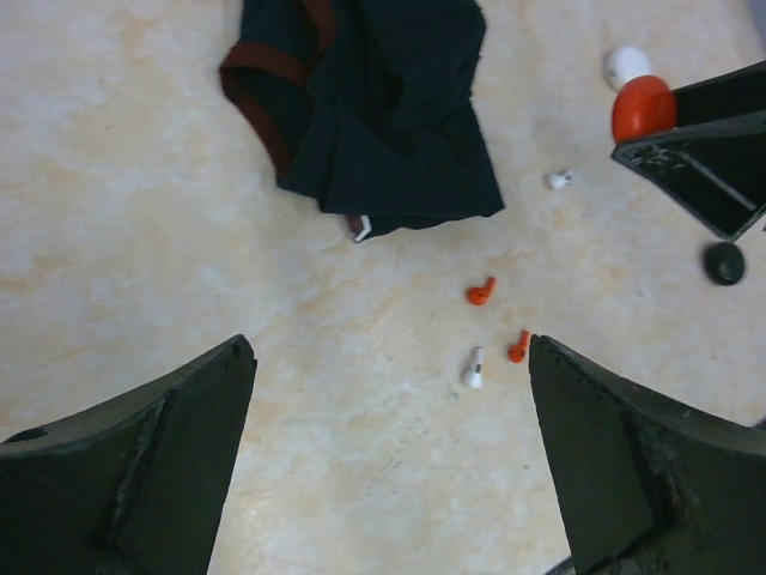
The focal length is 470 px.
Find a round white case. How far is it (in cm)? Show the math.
Pixel: (628, 66)
Endpoints: (605, 76), (645, 55)
Apparent size = √((645 − 605)² + (76 − 55)²) = 45 px
True size ≈ 4.8 cm
Depth = focal length × true size / apparent size = 470 × 4.8 / 45 = 50.1 cm
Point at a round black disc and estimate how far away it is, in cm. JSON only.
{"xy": [724, 262], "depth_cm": 49.0}
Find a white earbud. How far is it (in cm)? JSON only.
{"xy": [475, 368], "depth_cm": 37.0}
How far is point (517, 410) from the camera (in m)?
0.39
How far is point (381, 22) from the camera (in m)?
0.31
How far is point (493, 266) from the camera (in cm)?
40.3
